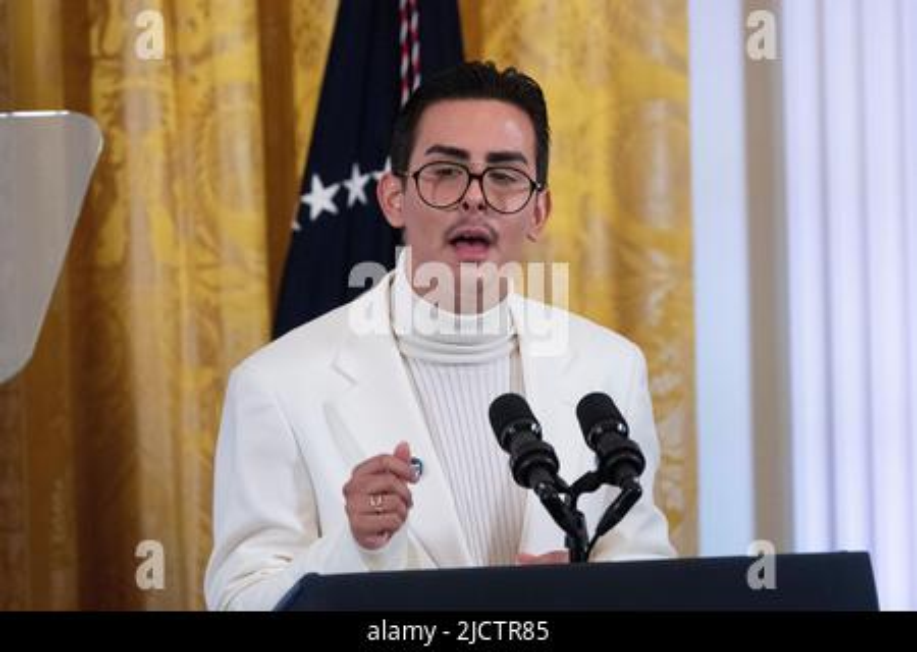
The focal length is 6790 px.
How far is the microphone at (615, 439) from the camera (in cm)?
623.0
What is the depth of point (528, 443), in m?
6.225
